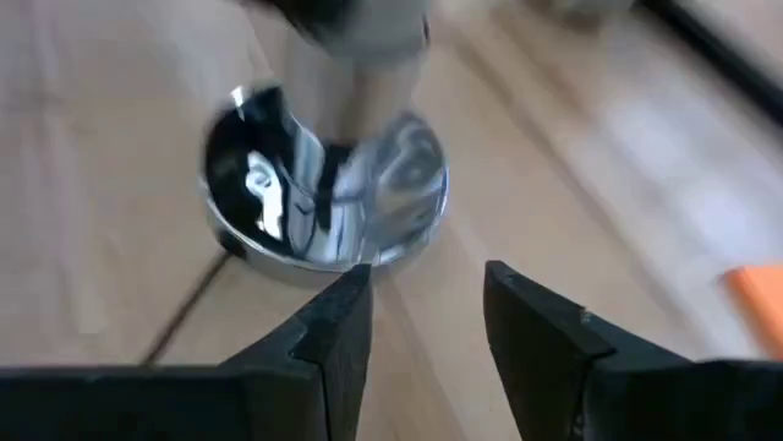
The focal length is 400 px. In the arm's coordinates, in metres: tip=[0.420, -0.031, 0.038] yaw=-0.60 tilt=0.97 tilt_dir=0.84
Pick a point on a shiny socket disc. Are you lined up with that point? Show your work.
Shiny socket disc: at (326, 190)
Where the gripper would land if it went straight down: (395, 337)
Error right in the picture ≈ -0.031 m
Error up in the picture ≈ 0.044 m
Picture right, in the arm's axes = (cos(yaw), sin(yaw)) = (cos(-0.60), sin(-0.60)) = (0.825, -0.565)
Picture up, in the arm's axes = (-sin(yaw), cos(yaw)) = (0.565, 0.825)
Move = error right · picture right + error up · picture up = -0.031 · (0.825, -0.565) + 0.044 · (0.565, 0.825) = (-0.001, 0.054) m
Target = tip + move = (0.420, -0.031) + (-0.001, 0.054) = (0.419, 0.023) m
Length of the move = √((-0.001)² + 0.054²) = 0.054 m
Lined up (within 0.02 m)? 0.054 ≥ 0.02, so no
